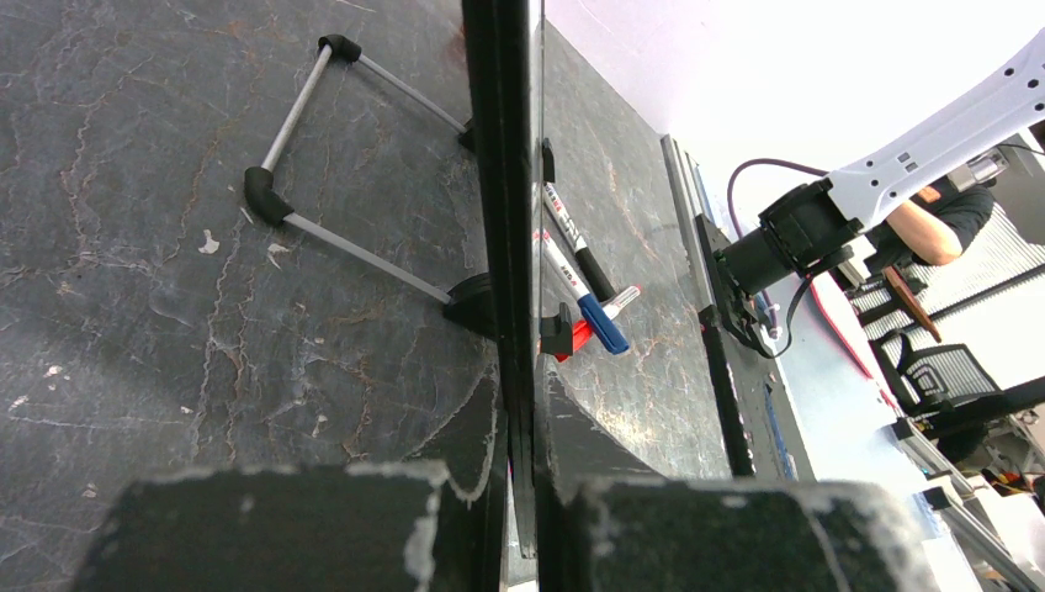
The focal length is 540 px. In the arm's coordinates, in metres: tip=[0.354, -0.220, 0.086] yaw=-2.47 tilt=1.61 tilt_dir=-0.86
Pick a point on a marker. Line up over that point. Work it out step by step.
Marker: at (608, 333)
Where the gripper would land: (383, 467)
Error right in the image ≈ 0.121 m
Error up in the image ≈ 0.117 m
Image right, in the arm's axes = (cos(yaw), sin(yaw)) = (cos(-2.47), sin(-2.47)) = (-0.783, -0.622)
Image up, in the arm's axes = (-sin(yaw), cos(yaw)) = (0.622, -0.783)
Move = error right * image right + error up * image up = 0.121 * (-0.783, -0.622) + 0.117 * (0.622, -0.783) = (-0.022, -0.167) m
Goal = tip + move = (0.354, -0.220) + (-0.022, -0.167) = (0.332, -0.387) m
Distance to move = sqrt((-0.022)^2 + (-0.167)^2) = 0.168 m
Lined up to begin with (within 0.02 m)? 0.168 >= 0.02, so no
